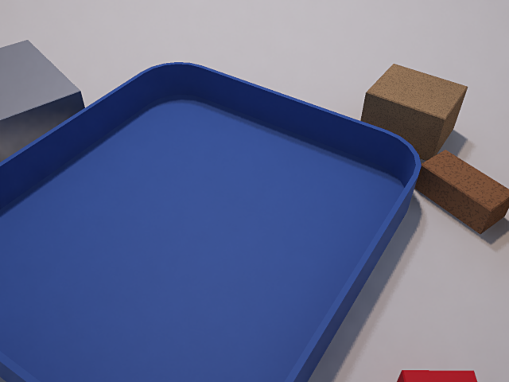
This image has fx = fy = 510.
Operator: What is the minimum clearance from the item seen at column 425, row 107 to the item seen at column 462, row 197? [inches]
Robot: 0.4 in
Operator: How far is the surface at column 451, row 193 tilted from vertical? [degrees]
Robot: 0 degrees
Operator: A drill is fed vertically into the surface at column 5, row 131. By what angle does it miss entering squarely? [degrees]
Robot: 90 degrees
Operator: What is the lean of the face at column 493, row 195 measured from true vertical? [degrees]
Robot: 90 degrees
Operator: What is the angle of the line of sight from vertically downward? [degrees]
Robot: 47 degrees
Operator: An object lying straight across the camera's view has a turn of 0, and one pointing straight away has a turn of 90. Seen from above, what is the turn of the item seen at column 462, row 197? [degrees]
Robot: 53 degrees
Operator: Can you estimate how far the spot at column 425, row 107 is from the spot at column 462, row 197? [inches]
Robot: 3.0 in
